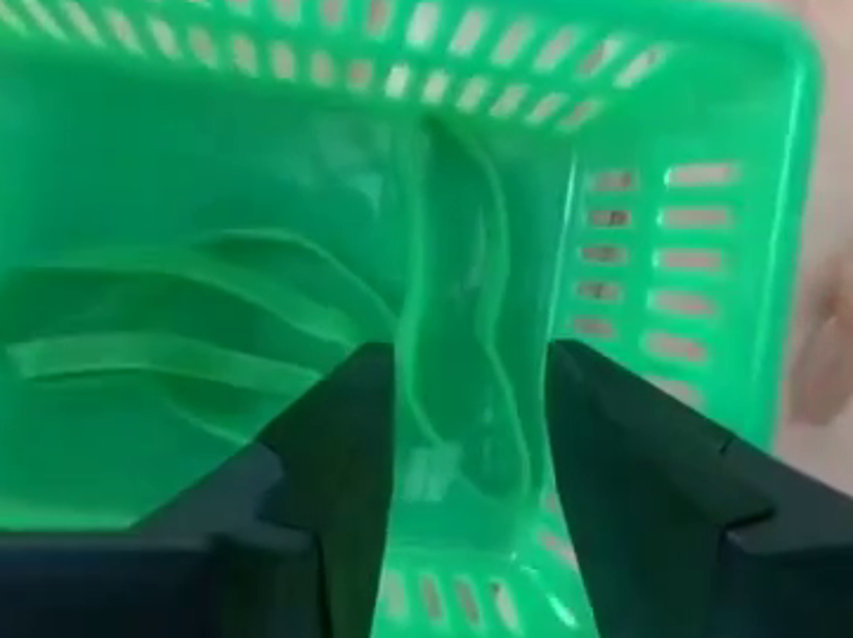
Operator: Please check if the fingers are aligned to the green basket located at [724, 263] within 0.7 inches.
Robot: nope
